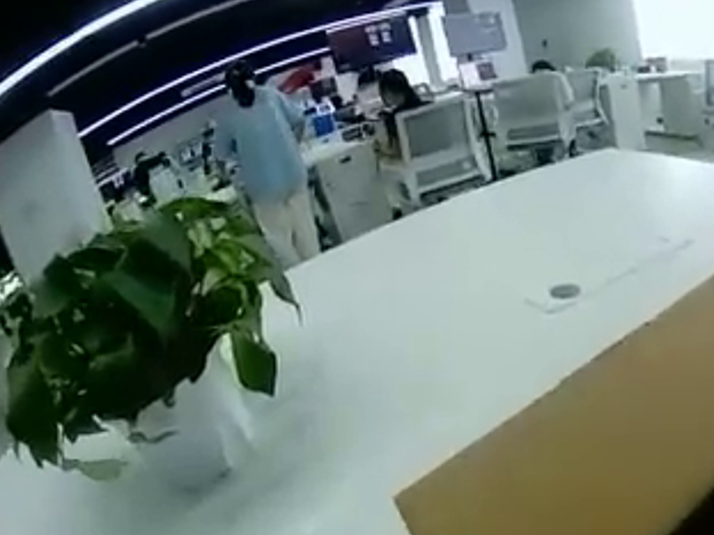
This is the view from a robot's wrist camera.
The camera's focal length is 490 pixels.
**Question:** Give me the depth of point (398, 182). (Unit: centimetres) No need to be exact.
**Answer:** 297

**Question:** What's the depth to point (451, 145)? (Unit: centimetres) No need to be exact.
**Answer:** 275

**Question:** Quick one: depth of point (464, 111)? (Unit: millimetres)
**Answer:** 2735

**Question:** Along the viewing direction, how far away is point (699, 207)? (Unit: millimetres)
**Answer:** 697

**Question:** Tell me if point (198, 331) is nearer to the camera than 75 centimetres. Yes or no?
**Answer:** yes

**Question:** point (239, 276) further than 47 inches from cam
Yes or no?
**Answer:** no

